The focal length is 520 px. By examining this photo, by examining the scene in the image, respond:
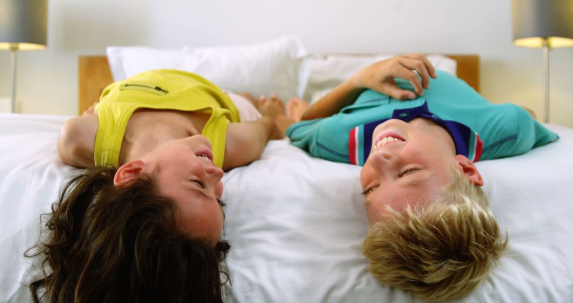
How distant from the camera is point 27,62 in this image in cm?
276

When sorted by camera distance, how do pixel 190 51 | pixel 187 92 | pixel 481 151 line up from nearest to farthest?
1. pixel 481 151
2. pixel 187 92
3. pixel 190 51

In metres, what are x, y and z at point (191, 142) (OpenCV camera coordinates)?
(-0.18, -0.02, 0.96)

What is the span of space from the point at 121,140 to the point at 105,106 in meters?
0.12

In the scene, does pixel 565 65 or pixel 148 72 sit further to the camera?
pixel 565 65

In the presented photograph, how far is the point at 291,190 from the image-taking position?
93 centimetres

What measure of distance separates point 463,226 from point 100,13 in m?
2.44

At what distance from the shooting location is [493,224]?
0.77m

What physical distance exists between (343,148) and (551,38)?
1.74 m

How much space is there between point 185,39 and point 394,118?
5.79ft

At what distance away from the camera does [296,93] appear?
224 cm

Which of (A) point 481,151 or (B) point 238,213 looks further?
(A) point 481,151

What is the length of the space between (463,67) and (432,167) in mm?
1911

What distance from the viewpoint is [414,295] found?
29.3 inches

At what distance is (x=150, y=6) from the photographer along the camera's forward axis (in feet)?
8.75

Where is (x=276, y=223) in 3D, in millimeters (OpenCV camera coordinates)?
(-16, 121, 864)

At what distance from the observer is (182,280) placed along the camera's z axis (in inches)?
28.3

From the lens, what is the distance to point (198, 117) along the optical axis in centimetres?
129

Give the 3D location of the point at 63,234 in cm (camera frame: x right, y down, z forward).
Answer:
(-33, 12, 77)

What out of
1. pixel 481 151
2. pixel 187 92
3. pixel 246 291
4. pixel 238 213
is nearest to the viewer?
pixel 246 291

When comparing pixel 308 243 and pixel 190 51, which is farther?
pixel 190 51

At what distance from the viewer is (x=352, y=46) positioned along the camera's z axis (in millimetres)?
2669

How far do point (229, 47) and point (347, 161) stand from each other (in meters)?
1.29
